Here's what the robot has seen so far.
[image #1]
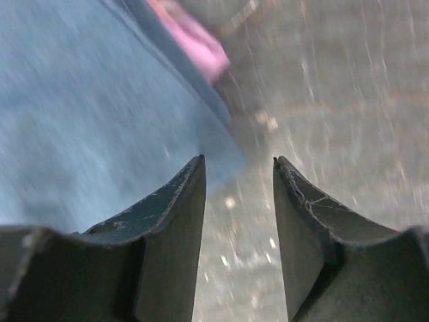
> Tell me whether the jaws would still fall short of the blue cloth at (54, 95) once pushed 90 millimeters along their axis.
No.
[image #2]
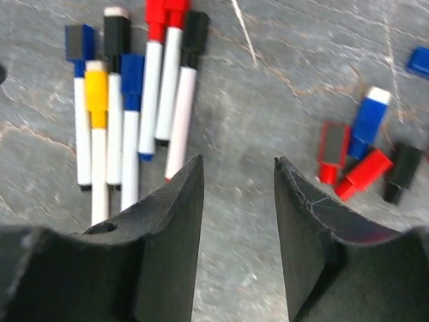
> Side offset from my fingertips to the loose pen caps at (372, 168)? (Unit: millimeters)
right 71
